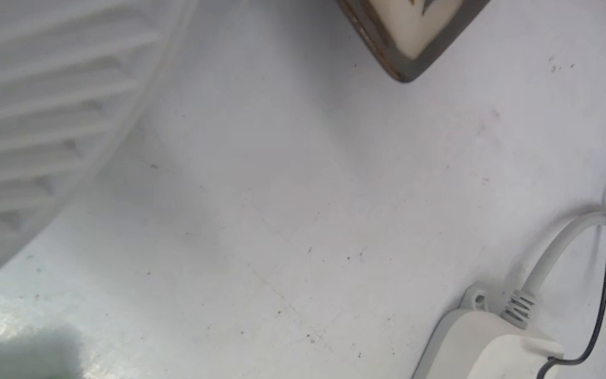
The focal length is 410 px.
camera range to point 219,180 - 12.7 cm.
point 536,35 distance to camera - 17.5 cm.
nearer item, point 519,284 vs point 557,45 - Point 557,45.
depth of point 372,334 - 17.9 cm.
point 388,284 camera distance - 17.5 cm.
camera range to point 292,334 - 15.8 cm.
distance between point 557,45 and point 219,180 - 15.4 cm.
